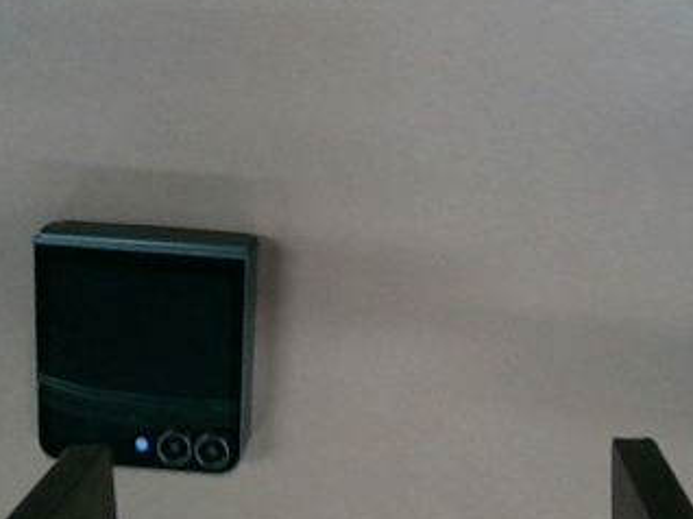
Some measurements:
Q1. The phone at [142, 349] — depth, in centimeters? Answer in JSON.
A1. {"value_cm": 27.7}

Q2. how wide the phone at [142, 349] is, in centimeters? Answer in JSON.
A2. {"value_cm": 7.0}

